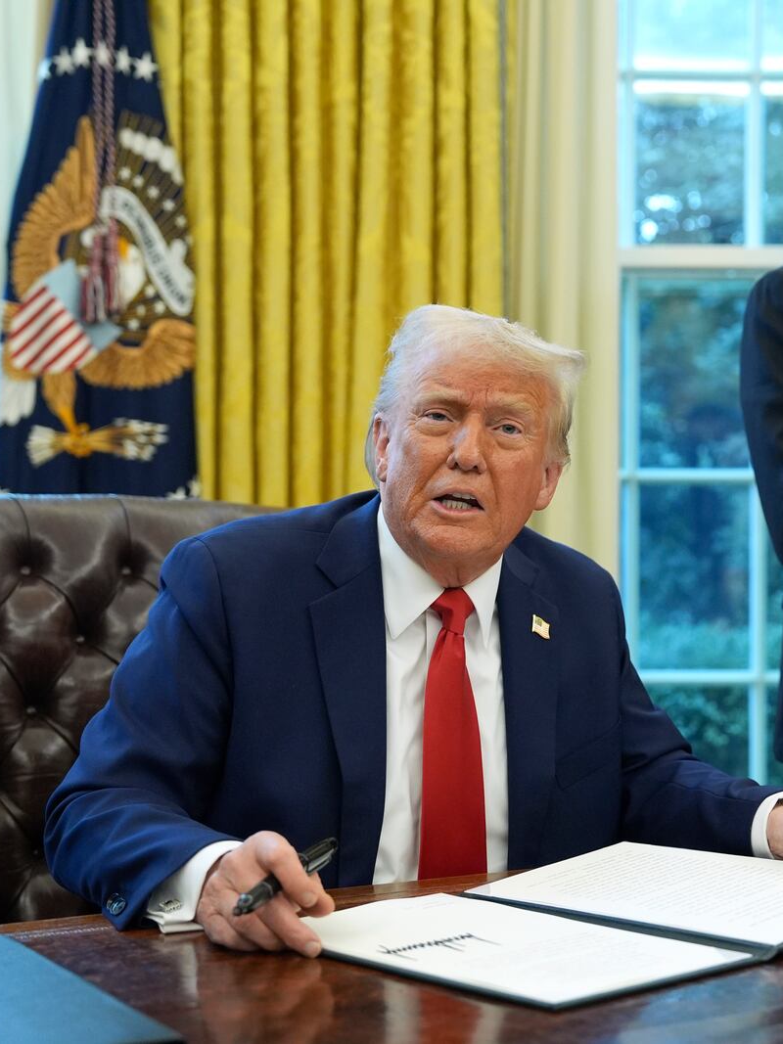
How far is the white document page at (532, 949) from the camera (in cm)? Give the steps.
Edges: (312, 921), (755, 960)
True size: about 34.9 cm
Size in the image = sqrt((755 - 312)^2 + (960 - 921)^2) = 445 px
Focal length: about 1460 px
Depth = focal length * true size / size in the image = 1460 * 34.9 / 445 = 114.5 cm
